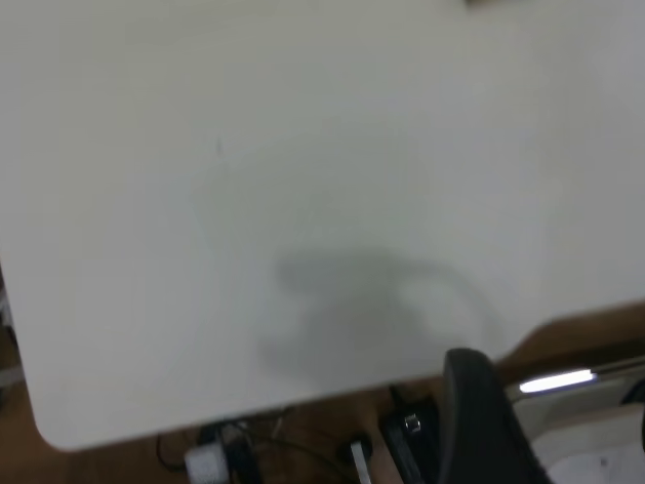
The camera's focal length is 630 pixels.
(1) Identify whichever of the spot at (440, 333) and the spot at (391, 466) lies farther from the camera.
Solution: The spot at (391, 466) is the more distant one.
(2) Distance of the spot at (304, 296) from camera < 90 centimeters?
Solution: yes
(3) camera to the spot at (402, 407) distance pls
Solution: Estimated at 107.0 centimeters.
(4) Find the distance between the spot at (613, 470) and the camera.
Solution: 79.4 centimeters or so.
(5) How far into the scene is the spot at (37, 91), counting from the camera?
Solution: 56.4 centimeters or so.
(6) How far is the spot at (540, 286) from where the picture was taken?
Solution: Around 50.5 centimeters.
